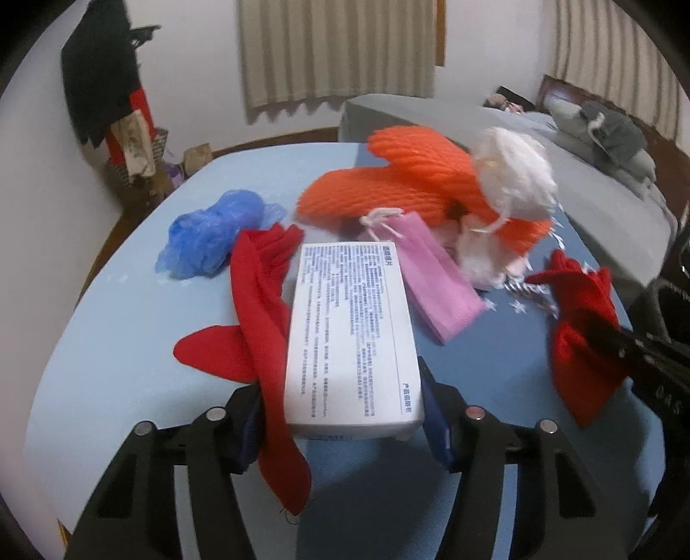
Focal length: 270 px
Which is farther away in this picture, the spot at column 413, row 441 or the spot at column 273, row 168?
the spot at column 273, row 168

Give me the depth of the spot at column 533, row 260. Measure in centimetres.
20.3 cm

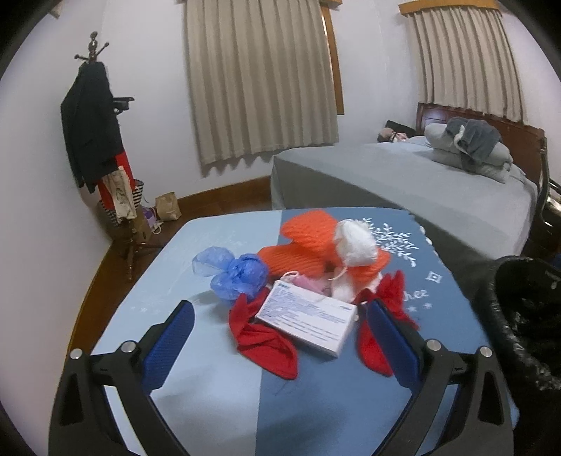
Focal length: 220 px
Which is farther away in this picture, the spot at column 371, row 153 or the spot at column 151, row 200?
the spot at column 151, row 200

Give me the depth of the spot at column 330, row 370. Measure in centimetres.
19.5 cm

